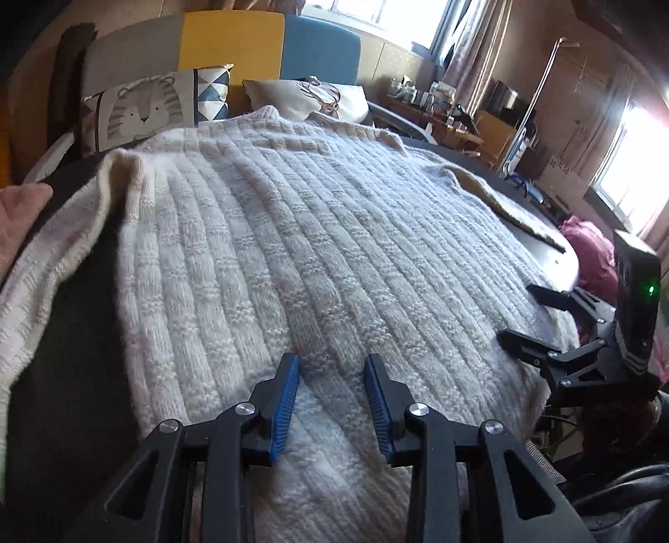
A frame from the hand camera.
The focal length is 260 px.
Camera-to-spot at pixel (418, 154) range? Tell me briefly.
Roughly 42.5 cm from the viewpoint.
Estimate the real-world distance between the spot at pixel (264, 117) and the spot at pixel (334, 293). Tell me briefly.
That's roughly 33.6 cm.
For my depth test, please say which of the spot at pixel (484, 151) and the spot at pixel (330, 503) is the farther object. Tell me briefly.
The spot at pixel (484, 151).
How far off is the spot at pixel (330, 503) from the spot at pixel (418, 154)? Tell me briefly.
Around 52.3 cm.
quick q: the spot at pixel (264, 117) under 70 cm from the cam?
yes
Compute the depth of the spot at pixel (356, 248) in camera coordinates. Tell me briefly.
Its depth is about 18.3 cm.
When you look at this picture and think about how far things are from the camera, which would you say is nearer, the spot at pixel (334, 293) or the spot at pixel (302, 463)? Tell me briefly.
The spot at pixel (302, 463) is closest.
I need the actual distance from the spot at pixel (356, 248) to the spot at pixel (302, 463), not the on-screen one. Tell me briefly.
Around 14.2 cm, point to point.
